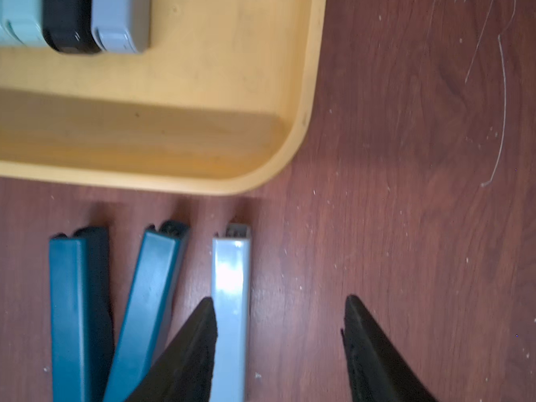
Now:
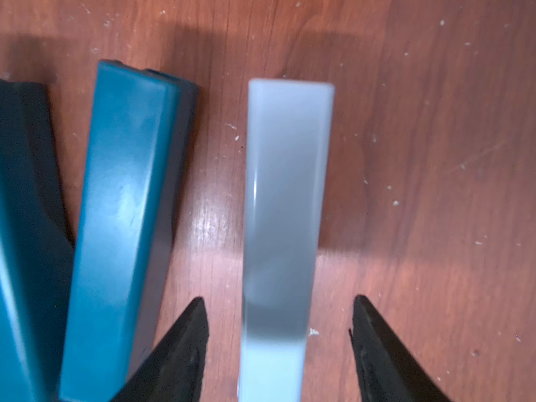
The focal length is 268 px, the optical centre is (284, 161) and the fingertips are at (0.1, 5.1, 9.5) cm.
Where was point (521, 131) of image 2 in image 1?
[363, 246]
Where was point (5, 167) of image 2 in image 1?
[90, 278]
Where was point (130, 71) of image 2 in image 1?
[158, 235]
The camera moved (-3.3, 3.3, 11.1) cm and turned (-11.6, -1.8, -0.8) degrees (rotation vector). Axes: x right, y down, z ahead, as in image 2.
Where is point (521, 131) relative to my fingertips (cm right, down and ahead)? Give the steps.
In image 1: (363, 246)
Lens distortion: small
Without the rotation = (363, 246) rotated by (11.6, 1.8, 0.8) degrees = (368, 191)
Disparity in x = 368 − 521 = -153 px
Pixels from centre = 368 − 284 = 84 px
Depth = (focal length × move right − pixels from centre × move ahead) ÷ disparity = (268 × (-3.3) − 84 × 11.1) ÷ (-153) = (-884.4 − 932.4) ÷ (-153) = -1816.8 ÷ (-153) = 11.9 cm
Right of the camera ≈ 10.6 cm
Down from the camera ≈ -1.2 cm
From the fingertips = (right, down, depth) − fingertips = (10.6, -1.2, 11.9) − (0.1, 5.1, 9.5) = (10.5, -6.3, 2.4) cm
Between the fingers? no
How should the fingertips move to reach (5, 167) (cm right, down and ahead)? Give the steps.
In image 1: (90, 278)
Lens distortion: small
Without the rotation = (90, 278) rotated by (11.6, 1.8, 0.8) degrees = (113, 214)
Disparity in x = 113 − 5 = 108 px
Pixels from centre = 113 − 284 = -171 px
Depth = (focal length × move right − pixels from centre × move ahead) ÷ disparity = (268 × (-3.3) − (-171) × 11.1) ÷ 108 = (-884.4 − (-1898.1)) ÷ 108 = 1013.7 ÷ 108 = 9.4 cm
Right of the camera = (x − centre x) × depth ÷ focal length = (5 − 284) × 9.4 ÷ 268 = -9.8 cm
Down from the camera = (y − centre y) × depth ÷ focal length = (167 − 161) × 9.4 ÷ 268 = 0.2 cm
From the fingertips = (right, down, depth) − fingertips = (-9.8, 0.2, 9.4) − (0.1, 5.1, 9.5) = (-9.9, -4.9, -0.1) cm
Between the fingers? no
